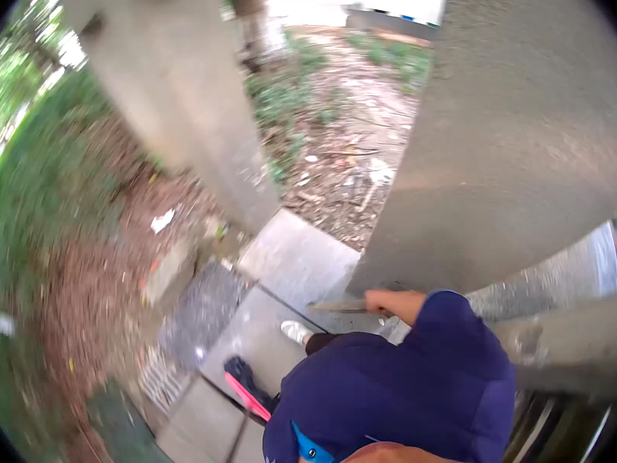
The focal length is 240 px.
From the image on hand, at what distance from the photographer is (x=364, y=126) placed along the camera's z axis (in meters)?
2.253

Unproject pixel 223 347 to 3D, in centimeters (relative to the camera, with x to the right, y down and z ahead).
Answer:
(-52.5, 71.4, 128.0)

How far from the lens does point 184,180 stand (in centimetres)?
173.8

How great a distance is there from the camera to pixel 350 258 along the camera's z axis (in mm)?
1513

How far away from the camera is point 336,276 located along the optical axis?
1.433 metres

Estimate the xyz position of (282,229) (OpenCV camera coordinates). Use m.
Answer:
(-0.170, -0.011, 1.562)

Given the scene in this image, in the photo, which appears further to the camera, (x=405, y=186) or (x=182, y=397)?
(x=182, y=397)

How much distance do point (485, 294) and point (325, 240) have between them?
4.286ft

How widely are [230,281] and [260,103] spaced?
5.261 feet

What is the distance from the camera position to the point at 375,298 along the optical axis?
24.07 inches

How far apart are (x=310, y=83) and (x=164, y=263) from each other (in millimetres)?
2326

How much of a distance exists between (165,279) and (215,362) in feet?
1.985

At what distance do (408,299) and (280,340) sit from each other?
35.64 inches

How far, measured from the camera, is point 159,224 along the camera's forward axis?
5.380 feet

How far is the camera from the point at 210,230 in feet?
5.318

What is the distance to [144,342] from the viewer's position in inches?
50.21

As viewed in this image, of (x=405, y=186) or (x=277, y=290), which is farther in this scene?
(x=277, y=290)

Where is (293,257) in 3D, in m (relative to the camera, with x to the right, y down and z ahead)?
(-0.095, 0.162, 1.492)

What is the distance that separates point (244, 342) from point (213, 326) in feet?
0.819

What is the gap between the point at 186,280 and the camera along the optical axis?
1.447 m
